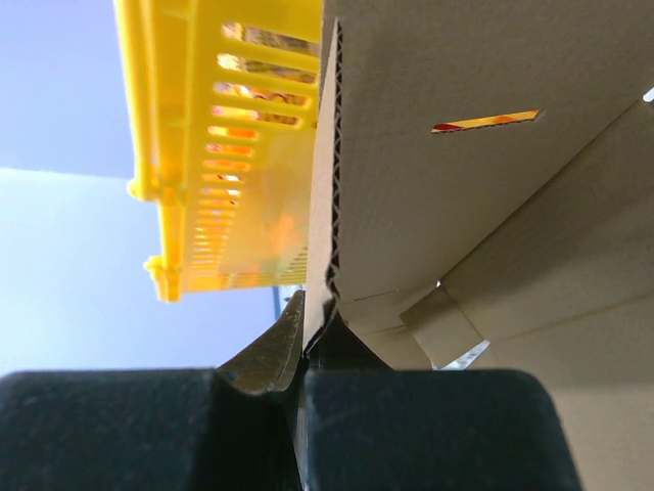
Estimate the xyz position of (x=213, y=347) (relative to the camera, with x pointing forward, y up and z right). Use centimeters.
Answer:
(82.3, -20.5, -24.0)

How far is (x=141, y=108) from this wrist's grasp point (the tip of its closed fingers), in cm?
10.7

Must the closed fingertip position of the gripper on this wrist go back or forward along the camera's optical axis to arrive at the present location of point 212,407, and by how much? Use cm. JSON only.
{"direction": "back", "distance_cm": 11.1}

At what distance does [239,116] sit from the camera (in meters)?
0.196

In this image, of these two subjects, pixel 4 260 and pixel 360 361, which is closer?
pixel 360 361

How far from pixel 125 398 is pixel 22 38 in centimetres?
66.3

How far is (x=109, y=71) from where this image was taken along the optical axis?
0.569m

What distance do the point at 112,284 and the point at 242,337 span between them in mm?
279

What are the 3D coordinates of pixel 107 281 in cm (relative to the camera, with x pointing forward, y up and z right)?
(79.3, -6.8, -44.2)

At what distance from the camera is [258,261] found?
40.4 centimetres

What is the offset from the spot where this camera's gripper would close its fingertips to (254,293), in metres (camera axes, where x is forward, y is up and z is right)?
(0.741, -0.081, -0.160)

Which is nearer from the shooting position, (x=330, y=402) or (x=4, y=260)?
(x=330, y=402)

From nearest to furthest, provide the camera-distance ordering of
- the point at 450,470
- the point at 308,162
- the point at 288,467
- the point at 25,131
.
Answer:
the point at 450,470, the point at 288,467, the point at 308,162, the point at 25,131

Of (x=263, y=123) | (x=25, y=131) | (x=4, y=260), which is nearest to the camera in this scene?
(x=263, y=123)

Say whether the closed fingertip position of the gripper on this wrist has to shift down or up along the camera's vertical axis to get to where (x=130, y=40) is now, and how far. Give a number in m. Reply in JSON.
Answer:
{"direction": "up", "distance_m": 0.090}

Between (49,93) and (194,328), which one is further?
(194,328)

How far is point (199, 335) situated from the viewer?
2.695ft

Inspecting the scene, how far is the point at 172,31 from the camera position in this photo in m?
0.134

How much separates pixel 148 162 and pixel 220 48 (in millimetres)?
79

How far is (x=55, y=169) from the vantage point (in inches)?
31.35

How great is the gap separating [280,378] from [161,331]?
2.651ft

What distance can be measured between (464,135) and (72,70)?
0.630m

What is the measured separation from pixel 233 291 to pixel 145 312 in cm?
18.0

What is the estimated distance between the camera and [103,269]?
31.39 inches

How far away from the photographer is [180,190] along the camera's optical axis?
0.232 meters

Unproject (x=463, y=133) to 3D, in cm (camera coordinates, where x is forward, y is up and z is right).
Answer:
(13.1, 3.7, 4.4)

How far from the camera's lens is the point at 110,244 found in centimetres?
81.7
